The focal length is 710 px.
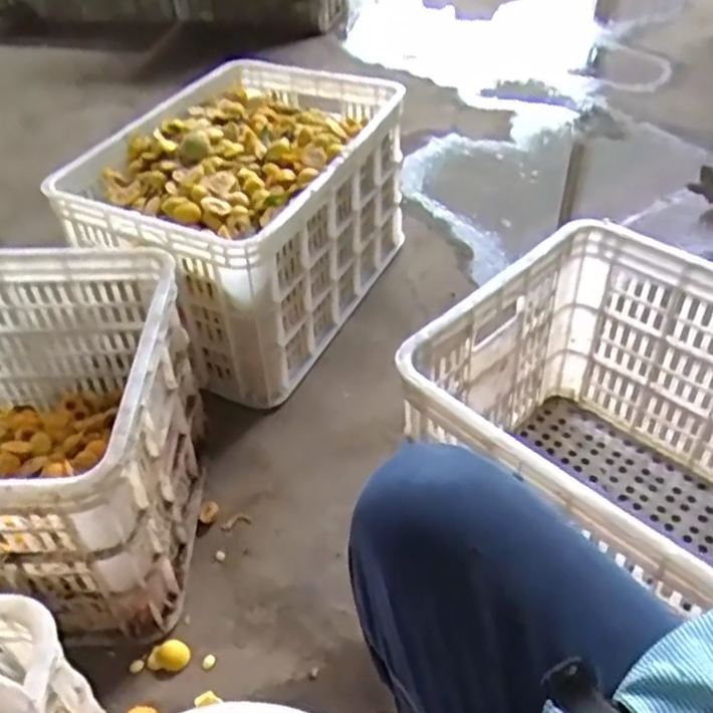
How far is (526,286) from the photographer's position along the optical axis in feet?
2.665

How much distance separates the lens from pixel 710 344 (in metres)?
0.825

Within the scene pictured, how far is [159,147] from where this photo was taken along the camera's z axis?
1041 millimetres

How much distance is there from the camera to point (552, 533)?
386 mm

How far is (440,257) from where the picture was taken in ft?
4.324

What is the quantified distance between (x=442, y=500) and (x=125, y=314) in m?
0.610

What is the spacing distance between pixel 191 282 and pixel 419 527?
2.025 feet

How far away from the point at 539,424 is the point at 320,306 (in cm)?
36.3

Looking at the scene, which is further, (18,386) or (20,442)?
(18,386)

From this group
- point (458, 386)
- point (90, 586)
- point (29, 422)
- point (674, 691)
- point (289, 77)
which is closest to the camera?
point (674, 691)

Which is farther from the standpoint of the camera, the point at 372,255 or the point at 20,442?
the point at 372,255

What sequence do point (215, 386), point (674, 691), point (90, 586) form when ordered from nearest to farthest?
point (674, 691) < point (90, 586) < point (215, 386)

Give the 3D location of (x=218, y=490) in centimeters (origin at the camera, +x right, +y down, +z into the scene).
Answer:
(-18.2, 17.6, 93.0)

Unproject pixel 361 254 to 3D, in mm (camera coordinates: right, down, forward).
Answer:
(7, -169, 1171)

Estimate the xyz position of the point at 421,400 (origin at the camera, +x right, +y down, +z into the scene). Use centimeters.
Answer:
(6.1, 4.1, 66.1)

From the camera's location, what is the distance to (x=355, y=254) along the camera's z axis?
113.7cm

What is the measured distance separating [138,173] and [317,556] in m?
0.601

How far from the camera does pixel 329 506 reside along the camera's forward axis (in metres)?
0.899

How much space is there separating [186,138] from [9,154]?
4.310 feet

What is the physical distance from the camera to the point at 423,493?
0.388m

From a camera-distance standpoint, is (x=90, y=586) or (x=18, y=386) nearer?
(x=90, y=586)

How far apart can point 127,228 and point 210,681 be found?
1.778ft

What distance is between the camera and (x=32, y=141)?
204.2 centimetres
